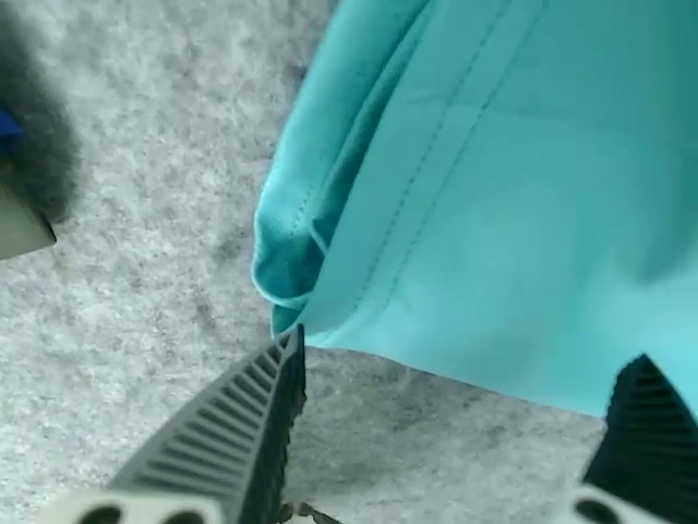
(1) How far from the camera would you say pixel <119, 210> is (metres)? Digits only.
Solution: 0.14
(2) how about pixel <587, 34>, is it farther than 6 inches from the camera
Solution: No.
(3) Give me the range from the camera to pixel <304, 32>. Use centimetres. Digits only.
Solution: 11
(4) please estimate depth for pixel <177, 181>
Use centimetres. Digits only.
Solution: 13
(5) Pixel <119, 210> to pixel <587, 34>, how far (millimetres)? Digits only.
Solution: 122
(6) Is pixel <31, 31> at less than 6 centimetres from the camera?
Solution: No.
